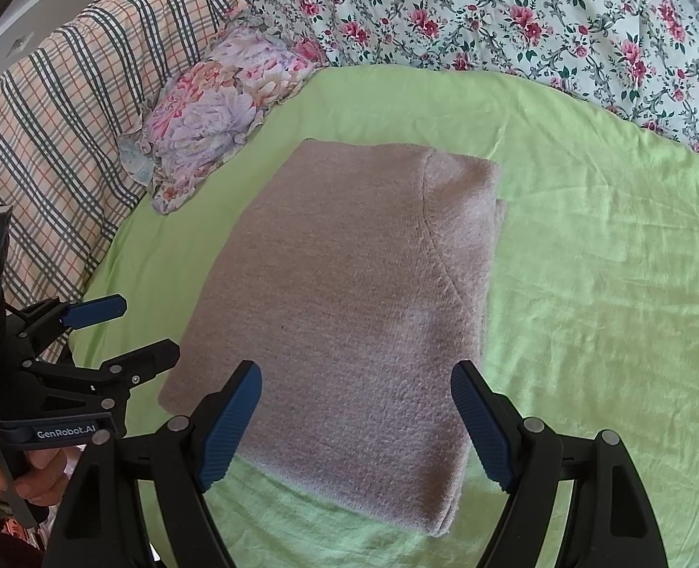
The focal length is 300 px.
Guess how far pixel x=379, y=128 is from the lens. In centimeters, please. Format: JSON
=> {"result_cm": 34.0}
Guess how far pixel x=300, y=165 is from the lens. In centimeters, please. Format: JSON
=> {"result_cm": 29.2}
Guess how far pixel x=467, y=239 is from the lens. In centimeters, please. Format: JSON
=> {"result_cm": 17.5}
